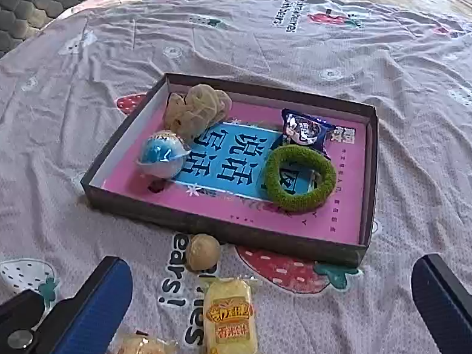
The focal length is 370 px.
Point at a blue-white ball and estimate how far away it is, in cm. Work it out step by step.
Pixel: (163, 152)
Opposite edges: (152, 176), (174, 133)
Span in the image = √((174 − 152)² + (176 − 133)²) = 48 px
Actual span ≈ 5.1 cm
Depth = focal length × actual span ÷ span in the image = 370 × 5.1 ÷ 48 = 39.3 cm
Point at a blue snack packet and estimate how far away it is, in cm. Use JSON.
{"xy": [305, 127], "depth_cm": 44.8}
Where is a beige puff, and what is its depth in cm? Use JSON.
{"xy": [196, 103], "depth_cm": 44.8}
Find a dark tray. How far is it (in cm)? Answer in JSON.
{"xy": [362, 193], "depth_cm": 40.6}
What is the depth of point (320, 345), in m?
0.272
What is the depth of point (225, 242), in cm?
35.8
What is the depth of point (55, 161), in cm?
41.5
